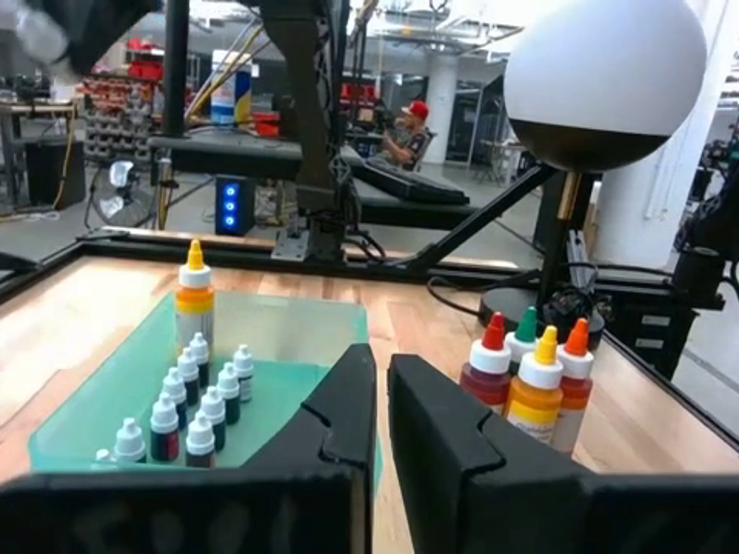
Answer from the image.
**Question:** Guess how far the spot at 608,447 is from the lens. Use cm.
**Answer:** 52.7

**Question:** What depth does the camera see the spot at 154,474 at? Use cm.
**Answer:** 3.4

**Question:** Give an estimate of the distance between the spot at 639,80 and the spot at 334,403. Use cm.
**Answer:** 69.1

**Question:** Determine whether the spot at 334,403 or the spot at 6,154 is closer to the camera.
**Answer:** spot at 334,403

**Question:** I need to know which is nearer the camera, the spot at 630,313 or the spot at 425,483.
**Answer:** spot at 425,483

**Question:** The spot at 639,80 closer than 37 centimeters to the lens? True or false?
**Answer:** False.

